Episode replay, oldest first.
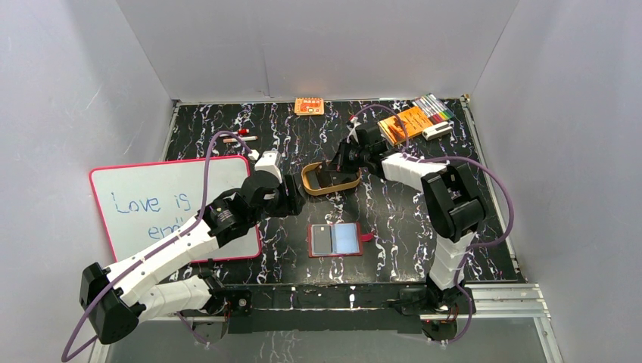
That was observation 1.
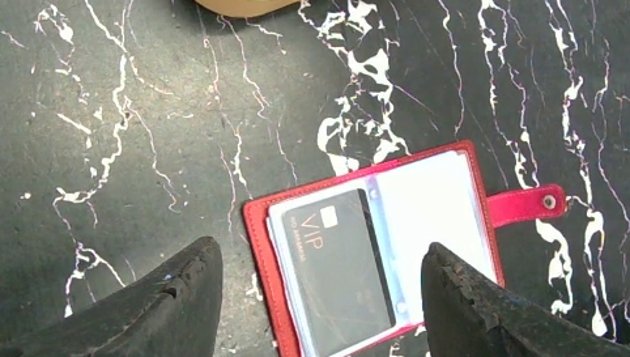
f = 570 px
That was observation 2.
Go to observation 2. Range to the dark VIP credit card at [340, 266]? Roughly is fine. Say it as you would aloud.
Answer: Thirty-two centimetres.
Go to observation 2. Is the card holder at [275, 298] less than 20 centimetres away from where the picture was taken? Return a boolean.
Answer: False
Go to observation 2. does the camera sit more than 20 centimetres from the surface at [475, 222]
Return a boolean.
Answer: True
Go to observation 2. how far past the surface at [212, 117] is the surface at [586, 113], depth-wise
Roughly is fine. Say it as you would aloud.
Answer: Ten centimetres.
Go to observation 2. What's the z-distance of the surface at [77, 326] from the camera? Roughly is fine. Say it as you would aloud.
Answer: Nine centimetres.
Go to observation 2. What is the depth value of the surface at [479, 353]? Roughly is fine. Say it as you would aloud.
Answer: Nine centimetres.
